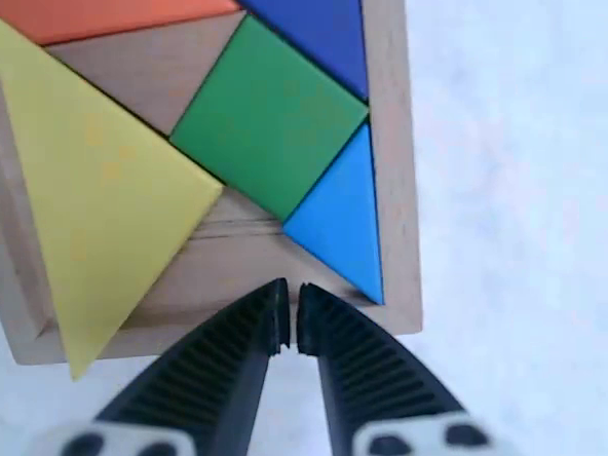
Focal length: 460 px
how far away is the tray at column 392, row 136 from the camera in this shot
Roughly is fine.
Approximately 11 cm
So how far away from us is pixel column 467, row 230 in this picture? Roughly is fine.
Approximately 13 cm
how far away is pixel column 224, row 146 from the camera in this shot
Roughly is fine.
Approximately 11 cm
